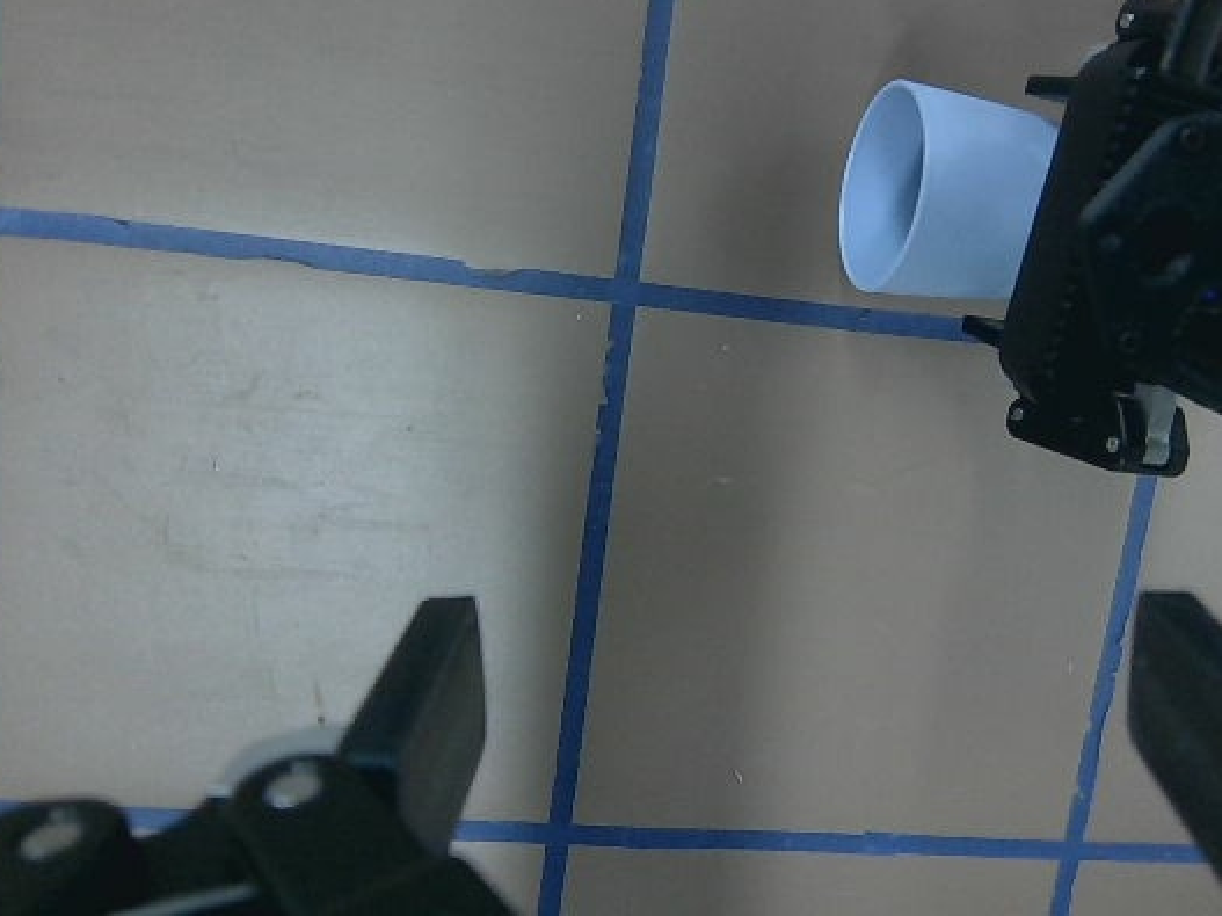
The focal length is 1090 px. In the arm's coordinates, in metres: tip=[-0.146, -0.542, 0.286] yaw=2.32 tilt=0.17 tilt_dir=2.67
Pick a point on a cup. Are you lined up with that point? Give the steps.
Cup: at (937, 186)
Going straight down, the gripper lands at: (655, 350)
Gap right in the image ≈ 0.092 m
Gap up in the image ≈ 0.063 m
Image right, in the arm's axes = (cos(yaw), sin(yaw)) = (cos(2.32), sin(2.32)) = (-0.681, 0.732)
Image up, in the arm's axes = (-sin(yaw), cos(yaw)) = (-0.732, -0.681)
Move = gap right * image right + gap up * image up = 0.092 * (-0.681, 0.732) + 0.063 * (-0.732, -0.681) = (-0.109, 0.024) m
Target = tip + move = (-0.146, -0.542) + (-0.109, 0.024) = (-0.255, -0.518) m
Length of the move = sqrt((-0.109)^2 + 0.024^2) = 0.112 m
Lined up (within 0.02 m)? 0.112 >= 0.02, so no
